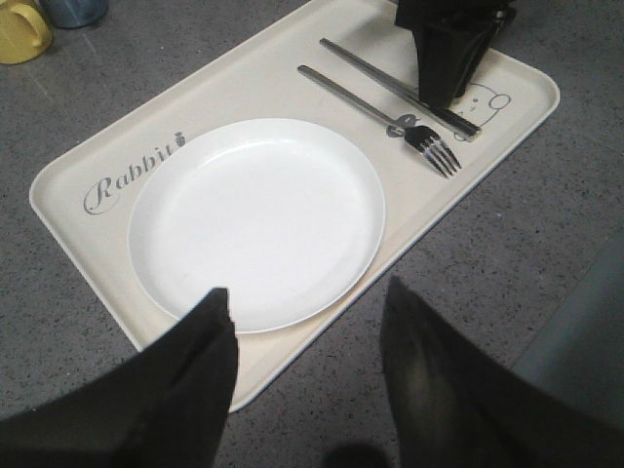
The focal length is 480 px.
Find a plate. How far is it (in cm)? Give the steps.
Location: (258, 219)
Opposite edges: (141, 191), (374, 254)
Span in the image = sqrt((374 - 141)^2 + (254 - 191)^2) = 241 px
Physical span ≈ 18.2 cm
Distance = focal length * physical span / span in the image = 480 * 18.2 / 241 = 36.2 cm
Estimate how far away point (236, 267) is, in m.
0.338
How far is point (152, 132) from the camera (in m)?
0.429
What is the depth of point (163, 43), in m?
0.511
